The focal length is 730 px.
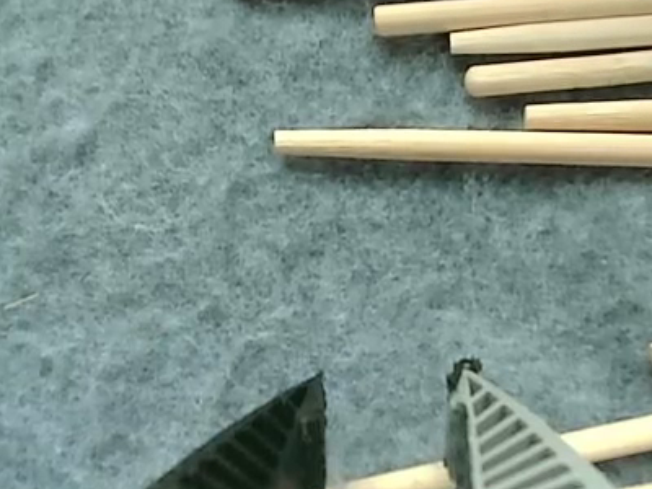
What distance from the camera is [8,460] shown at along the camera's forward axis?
137 millimetres

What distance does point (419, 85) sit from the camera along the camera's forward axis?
0.14m

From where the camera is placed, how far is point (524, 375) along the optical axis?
13.0 cm

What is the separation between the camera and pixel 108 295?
0.459 ft

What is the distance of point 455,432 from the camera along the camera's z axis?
11.5 cm

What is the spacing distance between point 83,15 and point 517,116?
0.283ft

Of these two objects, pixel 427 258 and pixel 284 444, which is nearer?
pixel 284 444

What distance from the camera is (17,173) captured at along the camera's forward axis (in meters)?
0.15

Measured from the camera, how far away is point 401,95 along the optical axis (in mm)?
140

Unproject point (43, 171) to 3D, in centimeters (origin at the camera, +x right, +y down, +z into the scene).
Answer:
(-5.4, -1.4, 14.5)

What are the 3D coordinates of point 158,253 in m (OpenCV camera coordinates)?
(-0.031, 0.002, 0.140)

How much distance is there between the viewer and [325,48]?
0.468ft

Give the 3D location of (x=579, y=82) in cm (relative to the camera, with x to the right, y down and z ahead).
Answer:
(4.6, -2.9, 13.3)

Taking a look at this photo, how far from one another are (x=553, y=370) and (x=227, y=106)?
0.08 meters

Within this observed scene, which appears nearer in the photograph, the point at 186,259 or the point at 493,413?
the point at 493,413

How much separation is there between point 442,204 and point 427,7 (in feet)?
0.12

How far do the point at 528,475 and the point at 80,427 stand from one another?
0.08m

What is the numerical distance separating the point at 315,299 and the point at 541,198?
4.5 centimetres

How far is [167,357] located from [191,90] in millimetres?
51

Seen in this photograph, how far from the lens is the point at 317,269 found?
5.37 inches

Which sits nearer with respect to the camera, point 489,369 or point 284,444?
point 284,444
